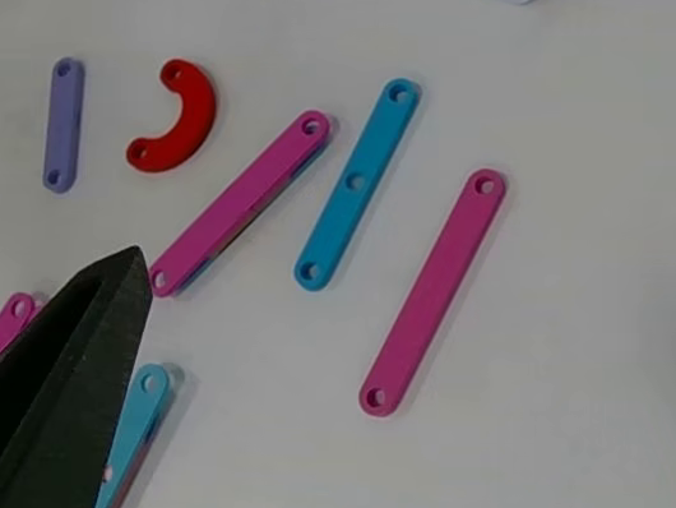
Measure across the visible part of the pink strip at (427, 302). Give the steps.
Physical span ≈ 13.1 cm
Edge pixels: (371, 414), (494, 171)
Span in pixels = sqrt((494 - 371)^2 + (414 - 171)^2) = 272 px
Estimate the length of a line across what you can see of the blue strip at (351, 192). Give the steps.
Physical span ≈ 12.1 cm
Edge pixels: (304, 288), (408, 80)
Span in pixels = sqrt((408 - 304)^2 + (288 - 80)^2) = 233 px
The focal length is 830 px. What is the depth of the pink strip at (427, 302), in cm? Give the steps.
Distance = focal length * physical span / span in pixels = 830 * 13.1 / 272 = 40.0 cm
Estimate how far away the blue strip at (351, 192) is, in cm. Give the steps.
Distance = focal length * physical span / span in pixels = 830 * 12.1 / 233 = 43.1 cm
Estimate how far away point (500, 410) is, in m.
0.374
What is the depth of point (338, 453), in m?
0.393
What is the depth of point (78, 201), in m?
0.486
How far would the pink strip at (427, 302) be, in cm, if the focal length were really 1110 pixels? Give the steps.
Distance = focal length * physical span / span in pixels = 1110 * 13.1 / 272 = 53.5 cm
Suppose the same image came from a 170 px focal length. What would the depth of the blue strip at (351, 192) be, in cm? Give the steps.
Distance = focal length * physical span / span in pixels = 170 * 12.1 / 233 = 8.8 cm
